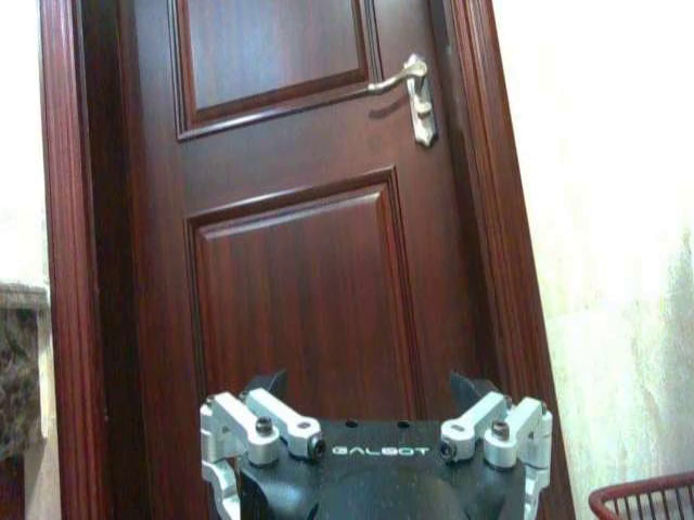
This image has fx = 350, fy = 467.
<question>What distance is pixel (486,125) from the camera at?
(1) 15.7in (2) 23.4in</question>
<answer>2</answer>
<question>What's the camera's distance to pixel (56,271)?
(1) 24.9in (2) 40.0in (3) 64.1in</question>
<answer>1</answer>
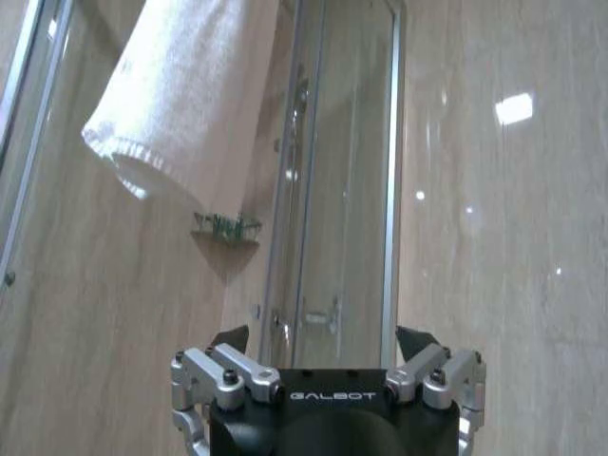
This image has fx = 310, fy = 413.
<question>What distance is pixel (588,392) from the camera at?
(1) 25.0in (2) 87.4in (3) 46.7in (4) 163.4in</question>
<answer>1</answer>
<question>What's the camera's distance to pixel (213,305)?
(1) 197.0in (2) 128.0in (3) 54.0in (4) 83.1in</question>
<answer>3</answer>
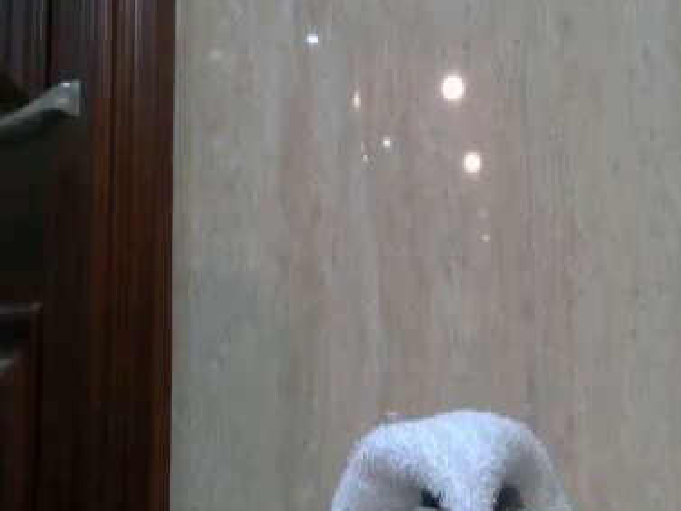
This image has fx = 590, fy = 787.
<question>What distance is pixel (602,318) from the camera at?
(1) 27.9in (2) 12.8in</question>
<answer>2</answer>
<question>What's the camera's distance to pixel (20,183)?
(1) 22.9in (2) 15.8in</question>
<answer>1</answer>
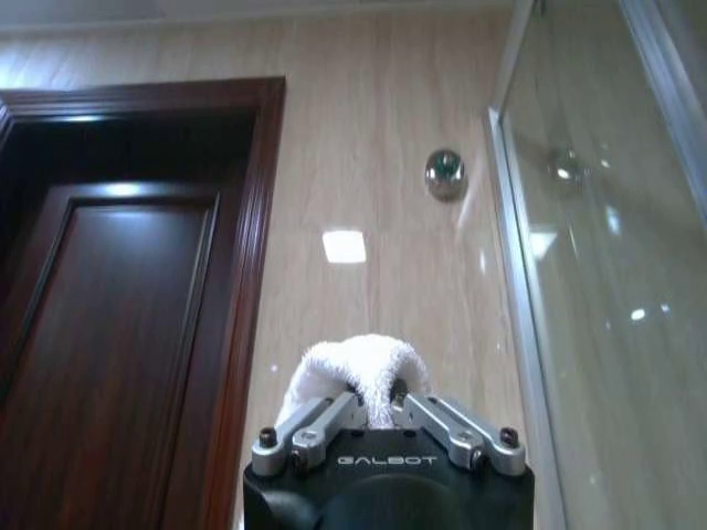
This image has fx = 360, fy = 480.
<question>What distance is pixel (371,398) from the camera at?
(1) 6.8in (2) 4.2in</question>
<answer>1</answer>
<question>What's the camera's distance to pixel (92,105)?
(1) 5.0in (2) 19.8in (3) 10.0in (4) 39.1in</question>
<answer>4</answer>
